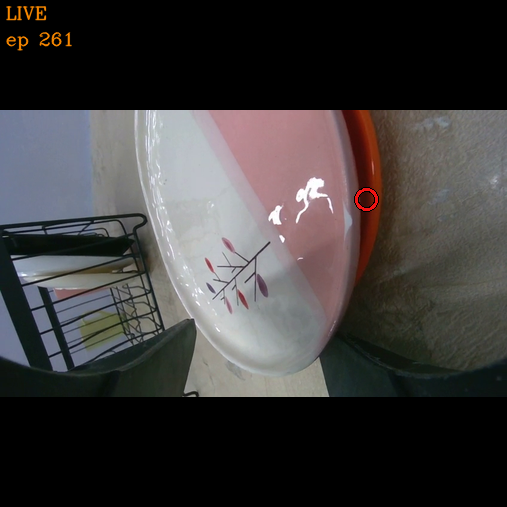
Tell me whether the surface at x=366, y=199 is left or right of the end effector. right
